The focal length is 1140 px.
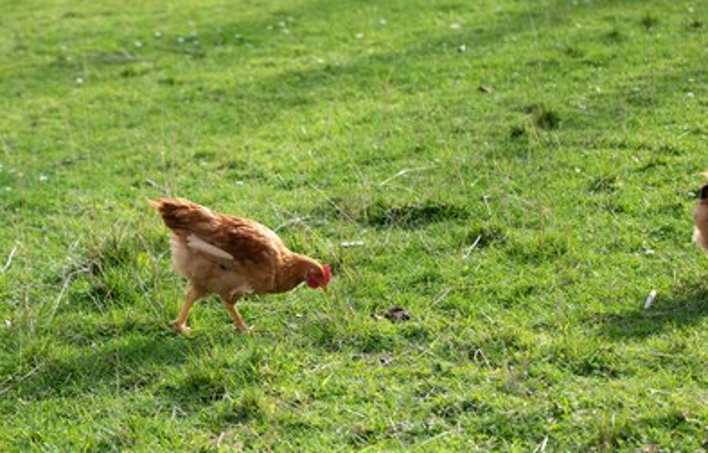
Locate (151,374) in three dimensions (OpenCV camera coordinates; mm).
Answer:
(-1107, 812, 6237)

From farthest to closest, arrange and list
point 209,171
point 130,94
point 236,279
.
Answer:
point 130,94 > point 209,171 > point 236,279

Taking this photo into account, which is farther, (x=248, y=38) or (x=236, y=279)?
(x=248, y=38)

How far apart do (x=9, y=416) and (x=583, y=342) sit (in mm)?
3057

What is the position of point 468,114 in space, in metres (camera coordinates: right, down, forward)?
(0.97, -0.95, 9.75)

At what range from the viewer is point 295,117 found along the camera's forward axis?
1017cm

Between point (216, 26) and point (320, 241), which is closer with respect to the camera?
point (320, 241)

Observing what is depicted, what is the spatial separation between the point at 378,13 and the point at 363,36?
2.79ft

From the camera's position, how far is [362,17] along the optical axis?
42.2 feet

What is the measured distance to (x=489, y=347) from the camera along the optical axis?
6232 mm

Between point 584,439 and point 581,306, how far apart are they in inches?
54.8

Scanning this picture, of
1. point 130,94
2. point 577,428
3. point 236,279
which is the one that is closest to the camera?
point 577,428

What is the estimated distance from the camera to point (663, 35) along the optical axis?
442 inches

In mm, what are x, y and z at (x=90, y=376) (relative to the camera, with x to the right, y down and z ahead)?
(-1448, 825, 6255)

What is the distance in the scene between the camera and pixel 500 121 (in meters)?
9.49

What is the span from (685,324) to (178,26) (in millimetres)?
8402

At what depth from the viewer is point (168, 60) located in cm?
1207

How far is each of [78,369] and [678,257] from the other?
3.67 meters

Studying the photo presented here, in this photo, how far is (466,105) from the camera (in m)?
9.95

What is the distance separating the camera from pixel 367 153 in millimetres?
9077

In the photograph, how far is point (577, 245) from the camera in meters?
7.29

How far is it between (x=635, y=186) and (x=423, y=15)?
16.8ft

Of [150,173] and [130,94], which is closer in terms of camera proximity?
[150,173]
